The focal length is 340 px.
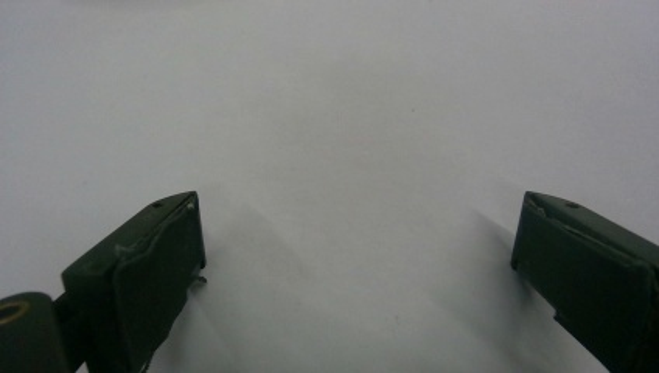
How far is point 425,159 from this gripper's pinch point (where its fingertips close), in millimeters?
30

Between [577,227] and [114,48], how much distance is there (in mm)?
170

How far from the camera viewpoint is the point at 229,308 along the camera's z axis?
92mm

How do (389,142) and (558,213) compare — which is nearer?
(558,213)

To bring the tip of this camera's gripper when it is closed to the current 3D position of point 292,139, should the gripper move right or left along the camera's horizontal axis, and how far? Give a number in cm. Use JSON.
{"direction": "left", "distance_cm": 2.1}

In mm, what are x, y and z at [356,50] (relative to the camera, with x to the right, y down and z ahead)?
(12, -56, 137)

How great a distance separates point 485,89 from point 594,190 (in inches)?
1.98

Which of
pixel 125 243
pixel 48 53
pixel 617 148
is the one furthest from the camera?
pixel 48 53

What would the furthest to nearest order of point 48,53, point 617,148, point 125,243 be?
point 48,53, point 617,148, point 125,243

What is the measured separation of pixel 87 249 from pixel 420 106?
11.8 centimetres

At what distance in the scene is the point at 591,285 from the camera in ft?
0.209

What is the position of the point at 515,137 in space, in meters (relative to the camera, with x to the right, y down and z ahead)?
(0.066, -0.018, 0.118)

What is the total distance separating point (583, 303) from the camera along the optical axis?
6.6 cm

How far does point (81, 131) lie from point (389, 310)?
122 millimetres

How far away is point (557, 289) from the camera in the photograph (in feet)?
0.238

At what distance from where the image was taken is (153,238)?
0.067 meters

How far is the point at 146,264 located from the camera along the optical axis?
0.064 meters

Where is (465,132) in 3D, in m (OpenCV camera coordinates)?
(0.048, -0.019, 0.119)

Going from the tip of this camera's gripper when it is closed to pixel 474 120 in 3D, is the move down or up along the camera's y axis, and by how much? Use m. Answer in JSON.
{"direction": "up", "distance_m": 0.032}

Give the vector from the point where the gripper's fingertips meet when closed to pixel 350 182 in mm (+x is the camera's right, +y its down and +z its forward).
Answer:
(-2, -10, -2)

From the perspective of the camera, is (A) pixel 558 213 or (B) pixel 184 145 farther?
(B) pixel 184 145

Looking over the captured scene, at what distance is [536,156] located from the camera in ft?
0.375

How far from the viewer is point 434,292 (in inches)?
3.70

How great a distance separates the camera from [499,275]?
0.096 meters

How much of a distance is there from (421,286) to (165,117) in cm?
10.5

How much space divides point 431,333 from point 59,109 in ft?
0.489

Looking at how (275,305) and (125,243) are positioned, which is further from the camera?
(275,305)
